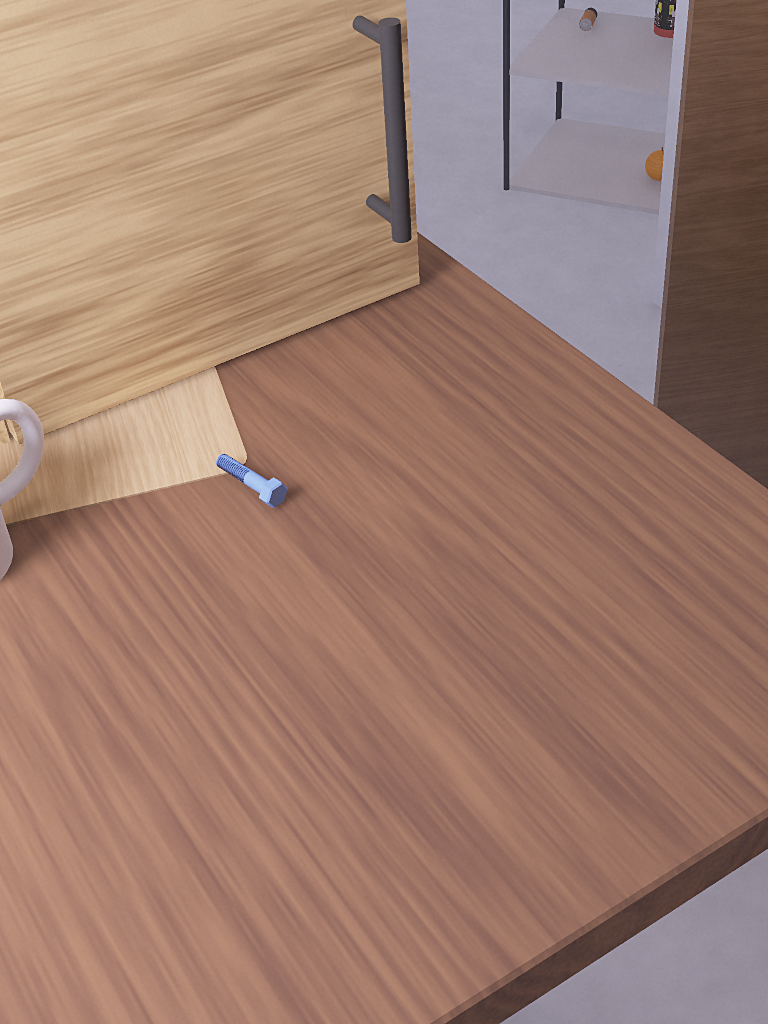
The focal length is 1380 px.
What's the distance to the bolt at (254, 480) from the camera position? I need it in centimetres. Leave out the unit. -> 68.9
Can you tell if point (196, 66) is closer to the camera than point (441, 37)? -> yes
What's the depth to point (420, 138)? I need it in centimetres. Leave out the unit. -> 288.9
